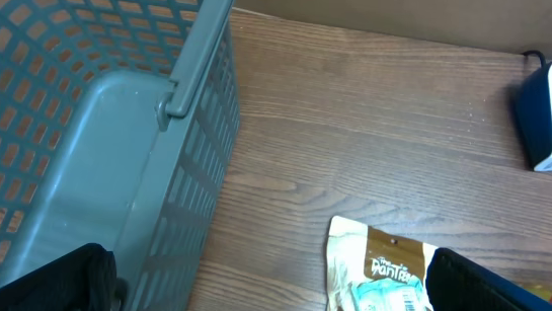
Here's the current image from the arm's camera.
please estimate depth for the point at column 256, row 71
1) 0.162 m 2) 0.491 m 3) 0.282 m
2
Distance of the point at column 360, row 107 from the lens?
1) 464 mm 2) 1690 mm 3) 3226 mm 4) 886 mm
1
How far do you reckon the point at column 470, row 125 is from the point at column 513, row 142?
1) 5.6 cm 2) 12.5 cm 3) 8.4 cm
1
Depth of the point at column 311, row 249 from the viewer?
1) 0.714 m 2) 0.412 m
2
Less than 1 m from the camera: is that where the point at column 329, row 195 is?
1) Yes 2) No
1
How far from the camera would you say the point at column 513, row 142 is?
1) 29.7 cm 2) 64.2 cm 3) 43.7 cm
3
